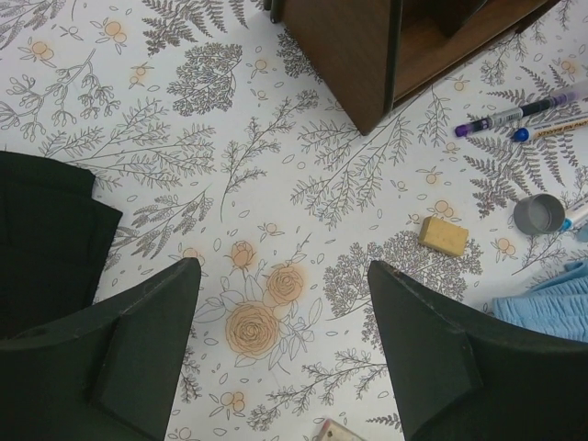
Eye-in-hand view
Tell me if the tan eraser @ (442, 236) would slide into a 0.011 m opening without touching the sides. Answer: No.
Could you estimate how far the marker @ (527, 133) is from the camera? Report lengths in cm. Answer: 30 cm.
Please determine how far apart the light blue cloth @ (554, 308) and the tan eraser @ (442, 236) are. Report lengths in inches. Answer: 3 in.
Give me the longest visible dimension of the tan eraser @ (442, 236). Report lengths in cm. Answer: 3 cm.
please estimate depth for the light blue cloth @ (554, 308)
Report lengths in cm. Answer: 25 cm.
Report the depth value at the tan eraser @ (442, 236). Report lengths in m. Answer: 0.28 m.
